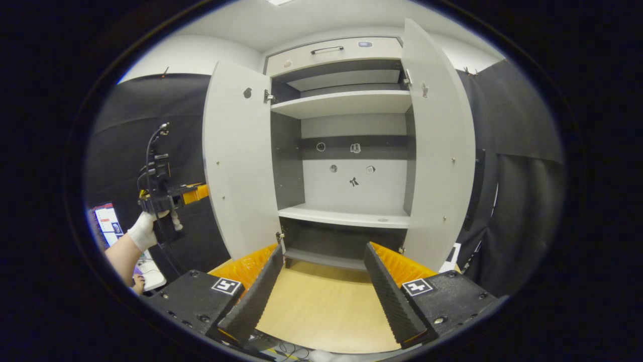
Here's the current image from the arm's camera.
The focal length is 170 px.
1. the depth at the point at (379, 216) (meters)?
0.575 m
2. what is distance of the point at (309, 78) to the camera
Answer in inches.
21.2 in
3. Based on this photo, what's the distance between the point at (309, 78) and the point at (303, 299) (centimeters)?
105.2 cm
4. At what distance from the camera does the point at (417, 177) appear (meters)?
0.387 m
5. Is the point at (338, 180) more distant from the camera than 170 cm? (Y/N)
N
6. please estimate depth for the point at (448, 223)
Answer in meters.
0.174 m
